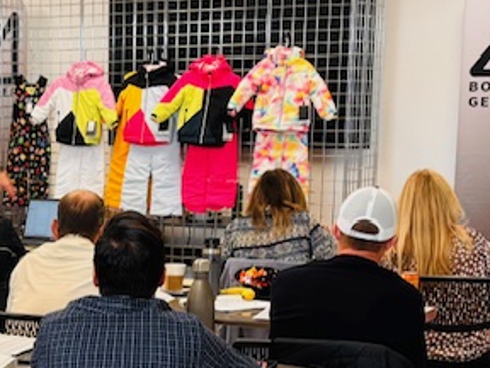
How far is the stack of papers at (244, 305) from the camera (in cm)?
477.7
